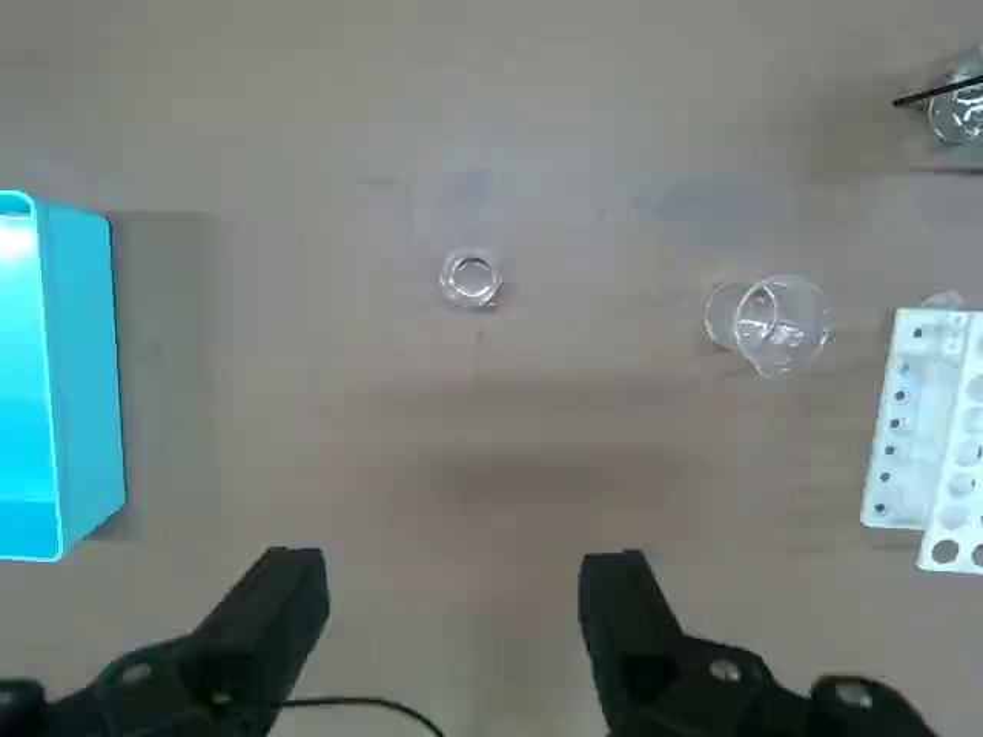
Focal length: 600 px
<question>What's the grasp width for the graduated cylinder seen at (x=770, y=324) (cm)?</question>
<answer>My estimate is 11.2 centimetres.</answer>
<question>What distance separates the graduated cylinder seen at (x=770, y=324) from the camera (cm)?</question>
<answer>I'd estimate 56.8 centimetres.</answer>
